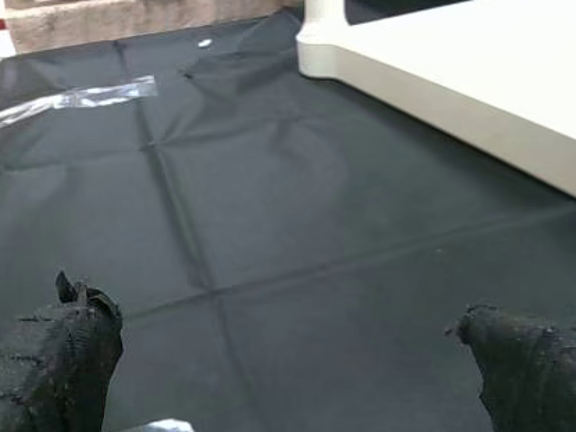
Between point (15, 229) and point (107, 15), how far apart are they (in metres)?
0.68

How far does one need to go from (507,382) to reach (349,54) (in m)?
0.43

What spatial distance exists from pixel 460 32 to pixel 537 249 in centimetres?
31.9

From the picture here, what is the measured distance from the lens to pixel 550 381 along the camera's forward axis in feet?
0.26

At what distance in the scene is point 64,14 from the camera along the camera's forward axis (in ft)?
2.87

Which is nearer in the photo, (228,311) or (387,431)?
(387,431)

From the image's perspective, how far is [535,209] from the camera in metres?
0.32

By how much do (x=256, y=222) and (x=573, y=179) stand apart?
180 mm

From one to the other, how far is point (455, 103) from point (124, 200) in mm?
230

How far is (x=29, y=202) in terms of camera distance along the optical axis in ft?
1.14

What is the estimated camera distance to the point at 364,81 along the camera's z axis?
47.5cm

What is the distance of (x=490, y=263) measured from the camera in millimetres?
278

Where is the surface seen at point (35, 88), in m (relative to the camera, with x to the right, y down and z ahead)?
(-0.242, -0.122, 0.535)

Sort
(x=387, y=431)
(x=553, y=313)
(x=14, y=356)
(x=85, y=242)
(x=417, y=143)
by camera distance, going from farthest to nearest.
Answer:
1. (x=417, y=143)
2. (x=85, y=242)
3. (x=553, y=313)
4. (x=387, y=431)
5. (x=14, y=356)

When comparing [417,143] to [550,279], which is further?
[417,143]

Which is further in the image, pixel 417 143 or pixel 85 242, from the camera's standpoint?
pixel 417 143

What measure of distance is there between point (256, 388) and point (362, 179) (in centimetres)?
17.4

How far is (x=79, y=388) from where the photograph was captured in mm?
82

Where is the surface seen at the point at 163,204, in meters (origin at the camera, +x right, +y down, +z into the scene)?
(-0.075, -0.007, 0.339)

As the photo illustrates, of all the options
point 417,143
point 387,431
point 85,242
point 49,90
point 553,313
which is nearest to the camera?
point 387,431

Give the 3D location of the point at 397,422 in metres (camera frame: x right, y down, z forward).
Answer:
(0.039, 0.074, 0.200)

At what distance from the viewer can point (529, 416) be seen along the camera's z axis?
83 mm

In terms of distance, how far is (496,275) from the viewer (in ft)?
0.89
